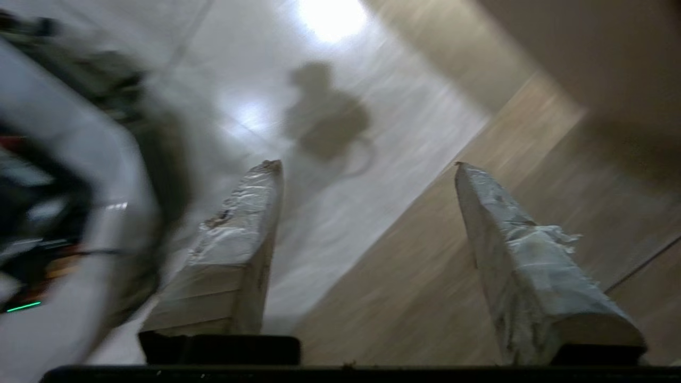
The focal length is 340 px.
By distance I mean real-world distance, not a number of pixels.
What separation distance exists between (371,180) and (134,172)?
1.416ft

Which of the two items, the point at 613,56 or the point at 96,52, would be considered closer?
the point at 613,56

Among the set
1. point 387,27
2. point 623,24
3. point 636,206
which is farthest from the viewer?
point 387,27

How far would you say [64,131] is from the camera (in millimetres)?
430

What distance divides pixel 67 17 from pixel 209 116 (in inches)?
10.82

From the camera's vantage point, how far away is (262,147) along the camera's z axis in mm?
679

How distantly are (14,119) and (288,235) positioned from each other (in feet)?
1.589

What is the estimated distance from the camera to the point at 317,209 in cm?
74.0

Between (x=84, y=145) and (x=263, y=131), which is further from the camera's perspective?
(x=263, y=131)

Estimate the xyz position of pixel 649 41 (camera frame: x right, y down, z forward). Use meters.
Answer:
(0.238, -0.119, 0.260)

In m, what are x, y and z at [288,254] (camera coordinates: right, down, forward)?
(-0.123, 0.138, 0.781)

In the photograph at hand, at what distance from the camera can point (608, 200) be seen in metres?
0.403

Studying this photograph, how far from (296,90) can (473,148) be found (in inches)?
14.63

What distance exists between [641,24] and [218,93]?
600 millimetres

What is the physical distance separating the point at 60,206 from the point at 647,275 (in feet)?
2.335

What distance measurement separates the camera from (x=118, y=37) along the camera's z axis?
593mm

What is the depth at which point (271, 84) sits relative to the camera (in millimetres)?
630

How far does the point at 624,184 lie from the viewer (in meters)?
0.397

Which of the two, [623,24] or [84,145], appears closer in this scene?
[623,24]

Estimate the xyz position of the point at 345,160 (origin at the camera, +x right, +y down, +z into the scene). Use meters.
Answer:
(0.006, -0.069, 0.696)

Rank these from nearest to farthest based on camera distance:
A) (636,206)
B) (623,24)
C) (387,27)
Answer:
(623,24) → (636,206) → (387,27)

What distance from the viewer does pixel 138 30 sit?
590 mm

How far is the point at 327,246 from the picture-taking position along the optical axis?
30.67 inches
